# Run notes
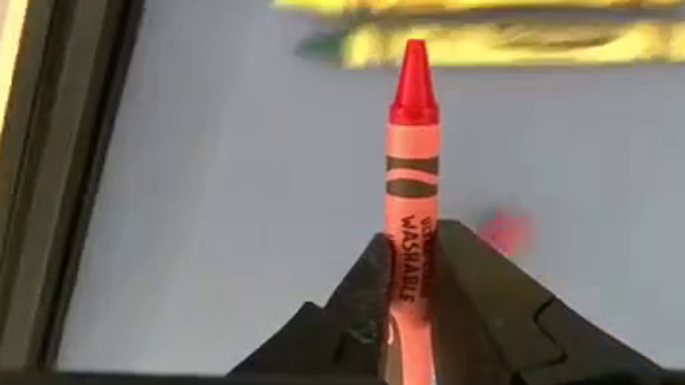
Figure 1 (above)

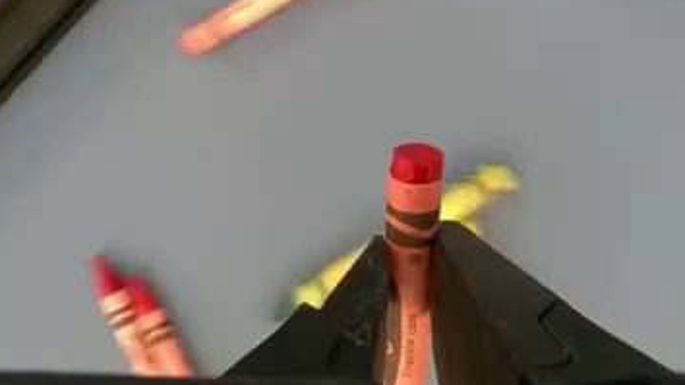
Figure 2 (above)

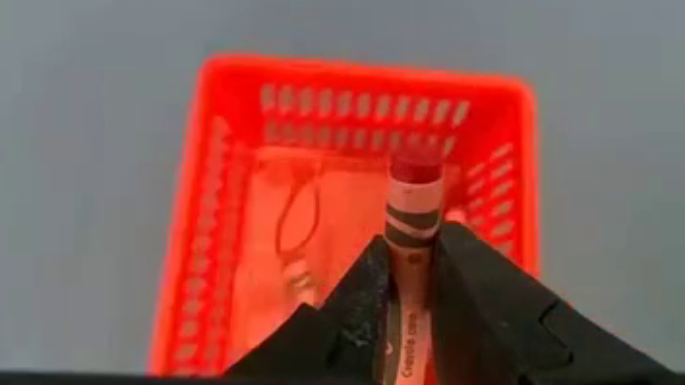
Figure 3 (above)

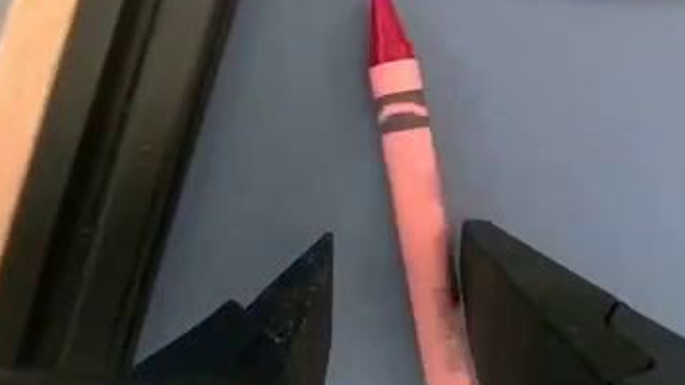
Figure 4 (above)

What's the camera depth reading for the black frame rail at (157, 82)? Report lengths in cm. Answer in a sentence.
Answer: Measured from the camera, the black frame rail at (157, 82) is 9.3 centimeters away.
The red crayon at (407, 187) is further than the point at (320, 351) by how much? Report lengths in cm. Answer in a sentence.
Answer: The red crayon at (407, 187) sits deeper in the scene than the point at (320, 351), by 2.1 centimeters.
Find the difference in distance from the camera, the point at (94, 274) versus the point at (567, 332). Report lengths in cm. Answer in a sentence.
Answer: In this image, the point at (94, 274) is behind the point at (567, 332) by roughly 2.8 centimeters.
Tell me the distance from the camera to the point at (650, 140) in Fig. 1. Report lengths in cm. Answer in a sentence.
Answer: In camera coordinates, the point at (650, 140) in Fig. 1 has a depth of 14.9 centimeters.
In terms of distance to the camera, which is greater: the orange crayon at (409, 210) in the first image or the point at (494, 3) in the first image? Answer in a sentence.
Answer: Between the orange crayon at (409, 210) in the first image and the point at (494, 3) in the first image, the more distant from the lens is the point at (494, 3) in the first image.
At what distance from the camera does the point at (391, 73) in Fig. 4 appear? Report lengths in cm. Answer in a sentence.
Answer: The z-distance from the camera to the point at (391, 73) in Fig. 4 is 10.6 centimeters.
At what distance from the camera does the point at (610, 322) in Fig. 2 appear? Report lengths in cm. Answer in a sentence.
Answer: The point at (610, 322) in Fig. 2 lies at roughly 20.8 centimeters from the camera.
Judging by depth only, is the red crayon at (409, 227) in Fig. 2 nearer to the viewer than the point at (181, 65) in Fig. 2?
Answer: Yes
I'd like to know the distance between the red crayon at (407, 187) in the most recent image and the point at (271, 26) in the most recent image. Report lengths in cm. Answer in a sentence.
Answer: In the real scene, the red crayon at (407, 187) in the most recent image and the point at (271, 26) in the most recent image are separated by 3.7 centimeters, point to point.
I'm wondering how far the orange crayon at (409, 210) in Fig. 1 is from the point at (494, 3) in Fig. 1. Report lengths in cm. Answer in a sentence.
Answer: A string stretched from the point at (494, 3) in Fig. 1 to the orange crayon at (409, 210) in Fig. 1 would measure 6.6 centimeters.
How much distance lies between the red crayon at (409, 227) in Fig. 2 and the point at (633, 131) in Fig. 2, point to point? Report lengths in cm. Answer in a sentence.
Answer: The direct distance between the red crayon at (409, 227) in Fig. 2 and the point at (633, 131) in Fig. 2 works out to 12.7 centimeters.
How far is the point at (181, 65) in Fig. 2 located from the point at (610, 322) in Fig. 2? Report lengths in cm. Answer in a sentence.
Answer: Between the point at (181, 65) in Fig. 2 and the point at (610, 322) in Fig. 2, the distance is 16.2 centimeters.
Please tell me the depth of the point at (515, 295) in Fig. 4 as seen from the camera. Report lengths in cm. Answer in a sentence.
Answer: The distance between the camera and the point at (515, 295) in Fig. 4 comes out to 8.0 centimeters.
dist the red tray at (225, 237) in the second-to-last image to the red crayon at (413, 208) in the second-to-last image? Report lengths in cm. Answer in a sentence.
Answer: The distance of the red tray at (225, 237) in the second-to-last image from the red crayon at (413, 208) in the second-to-last image is about 14.3 centimeters.
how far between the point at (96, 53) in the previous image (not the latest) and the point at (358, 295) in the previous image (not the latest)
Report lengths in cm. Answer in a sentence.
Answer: The point at (96, 53) in the previous image (not the latest) and the point at (358, 295) in the previous image (not the latest) sit about 23.5 centimeters from each other.
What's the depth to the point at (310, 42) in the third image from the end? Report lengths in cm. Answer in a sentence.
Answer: The point at (310, 42) in the third image from the end appears at a camera distance of 19.3 centimeters.
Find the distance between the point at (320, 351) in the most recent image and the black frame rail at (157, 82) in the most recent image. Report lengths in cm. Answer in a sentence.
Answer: The segment joining the point at (320, 351) in the most recent image and the black frame rail at (157, 82) in the most recent image has a length of 4.6 centimeters.
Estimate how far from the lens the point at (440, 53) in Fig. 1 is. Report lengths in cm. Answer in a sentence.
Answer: The z-distance from the camera to the point at (440, 53) in Fig. 1 is 14.5 centimeters.
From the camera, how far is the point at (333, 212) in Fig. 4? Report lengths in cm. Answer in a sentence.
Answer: The point at (333, 212) in Fig. 4 has a depth from the camera of 11.2 centimeters.
